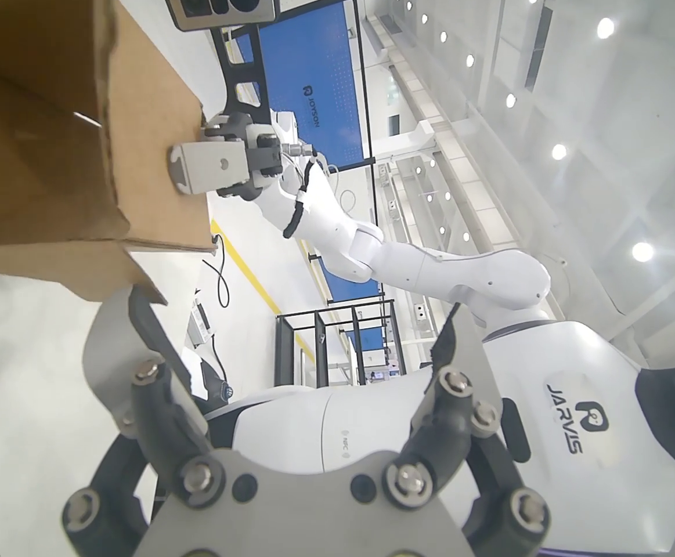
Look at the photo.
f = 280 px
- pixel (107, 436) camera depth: 0.26 m
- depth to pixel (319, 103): 2.81 m
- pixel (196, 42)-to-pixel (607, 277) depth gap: 1.56 m
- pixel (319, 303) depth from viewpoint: 4.72 m
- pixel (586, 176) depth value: 3.51 m
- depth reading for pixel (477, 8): 4.30 m
